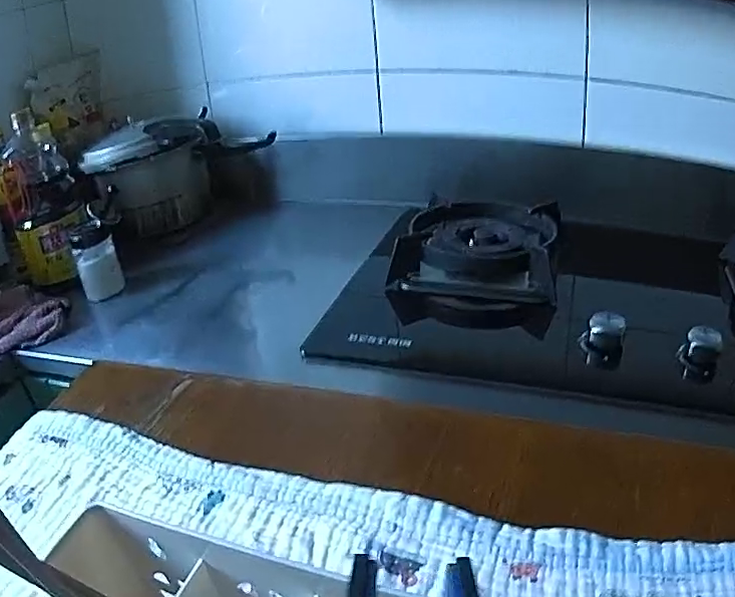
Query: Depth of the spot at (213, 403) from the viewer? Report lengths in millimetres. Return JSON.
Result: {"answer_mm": 582}
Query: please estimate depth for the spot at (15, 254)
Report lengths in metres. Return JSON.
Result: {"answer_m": 0.886}
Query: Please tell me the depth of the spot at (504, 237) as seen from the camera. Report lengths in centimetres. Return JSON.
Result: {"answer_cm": 77.7}
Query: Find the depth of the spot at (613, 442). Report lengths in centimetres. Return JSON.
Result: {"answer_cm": 48.6}
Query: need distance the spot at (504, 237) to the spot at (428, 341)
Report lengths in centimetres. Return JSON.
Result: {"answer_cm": 20.1}
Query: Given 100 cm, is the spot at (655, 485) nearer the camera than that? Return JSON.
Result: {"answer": true}
